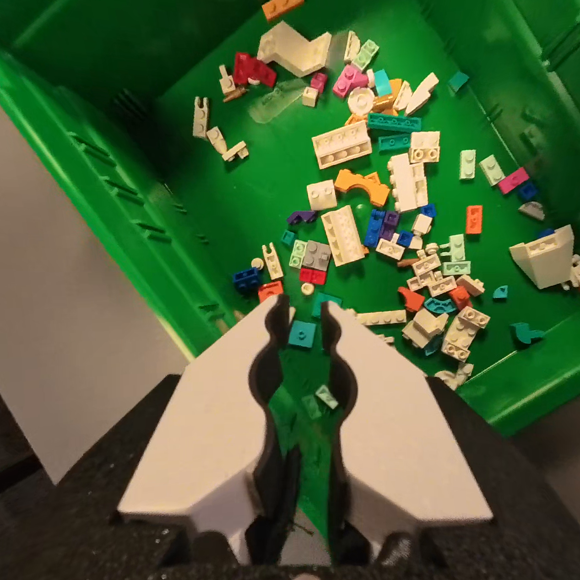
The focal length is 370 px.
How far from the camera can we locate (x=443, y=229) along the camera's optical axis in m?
0.235

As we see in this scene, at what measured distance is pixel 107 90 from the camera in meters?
0.225

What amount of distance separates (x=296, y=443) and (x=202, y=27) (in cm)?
23.2

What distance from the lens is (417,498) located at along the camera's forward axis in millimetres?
61

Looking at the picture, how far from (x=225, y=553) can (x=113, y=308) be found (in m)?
0.235

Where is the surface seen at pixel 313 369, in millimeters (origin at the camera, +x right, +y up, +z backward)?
(17, -57, -244)

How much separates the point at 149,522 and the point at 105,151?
19.3 centimetres

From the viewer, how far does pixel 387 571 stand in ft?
0.152

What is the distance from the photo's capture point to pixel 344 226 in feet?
0.761

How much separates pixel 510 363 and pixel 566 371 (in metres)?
0.039

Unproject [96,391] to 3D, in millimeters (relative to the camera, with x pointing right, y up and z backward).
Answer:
(-137, -76, -260)

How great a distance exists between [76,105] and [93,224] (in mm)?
93

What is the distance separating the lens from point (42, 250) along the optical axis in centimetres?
26.3

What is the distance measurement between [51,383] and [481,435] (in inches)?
11.25

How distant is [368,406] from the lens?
82mm

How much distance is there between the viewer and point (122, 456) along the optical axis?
7.0cm

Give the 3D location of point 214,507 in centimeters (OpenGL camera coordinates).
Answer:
(-1.3, -3.9, -6.1)

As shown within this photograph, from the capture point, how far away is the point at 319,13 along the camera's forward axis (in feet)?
0.798
